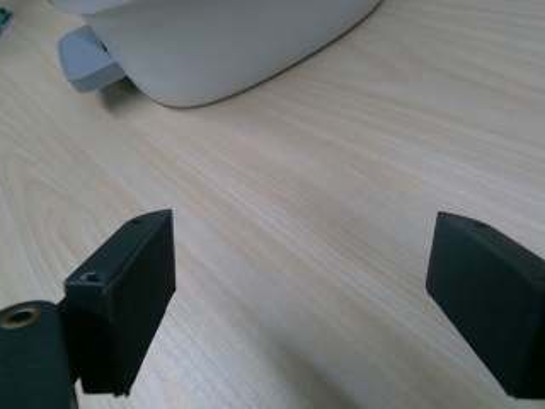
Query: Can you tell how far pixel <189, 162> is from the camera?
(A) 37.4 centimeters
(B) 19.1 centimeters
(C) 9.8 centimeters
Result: (B)
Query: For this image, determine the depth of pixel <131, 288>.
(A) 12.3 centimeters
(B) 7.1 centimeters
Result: (B)
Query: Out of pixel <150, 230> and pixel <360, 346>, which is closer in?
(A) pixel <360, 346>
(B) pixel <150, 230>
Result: (B)
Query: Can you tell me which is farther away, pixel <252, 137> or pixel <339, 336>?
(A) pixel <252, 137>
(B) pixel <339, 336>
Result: (A)
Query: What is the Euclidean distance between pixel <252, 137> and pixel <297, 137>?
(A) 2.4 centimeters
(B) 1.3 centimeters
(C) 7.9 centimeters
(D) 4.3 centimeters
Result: (A)
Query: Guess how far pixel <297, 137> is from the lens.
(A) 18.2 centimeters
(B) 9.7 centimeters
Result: (A)
